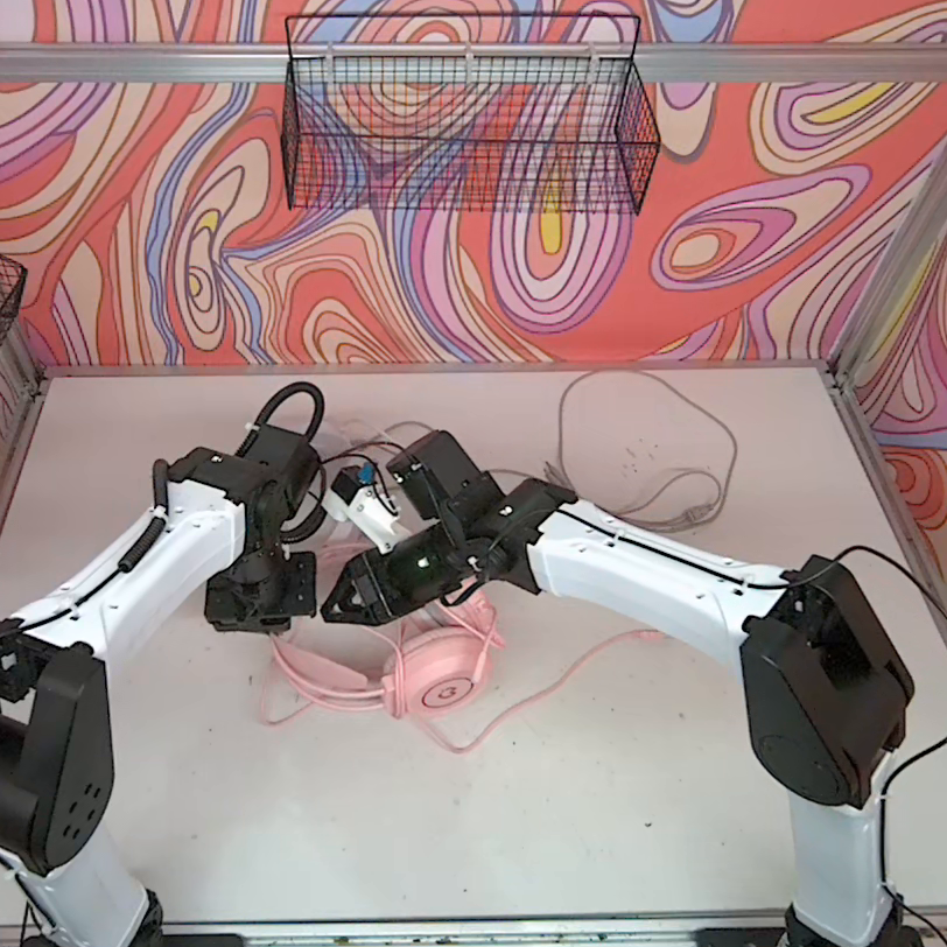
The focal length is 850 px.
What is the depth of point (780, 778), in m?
0.548
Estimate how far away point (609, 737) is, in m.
0.896
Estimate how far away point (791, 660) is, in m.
0.492
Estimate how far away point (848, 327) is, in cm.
125.1
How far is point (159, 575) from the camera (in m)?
0.544
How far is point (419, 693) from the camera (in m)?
0.788
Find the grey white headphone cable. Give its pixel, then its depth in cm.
(734, 461), 114.1 cm
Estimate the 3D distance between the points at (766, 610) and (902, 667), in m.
0.101
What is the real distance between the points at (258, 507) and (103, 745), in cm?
21.0
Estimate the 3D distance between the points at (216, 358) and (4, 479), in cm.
33.5
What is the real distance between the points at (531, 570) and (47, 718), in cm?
35.2
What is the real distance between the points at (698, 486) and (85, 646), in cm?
80.5
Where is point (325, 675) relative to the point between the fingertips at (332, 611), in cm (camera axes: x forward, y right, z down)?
-4.1, -0.3, 5.3
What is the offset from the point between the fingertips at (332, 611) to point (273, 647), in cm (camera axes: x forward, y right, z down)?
-2.0, -5.6, 3.1
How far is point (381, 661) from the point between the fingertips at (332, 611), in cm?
7.3
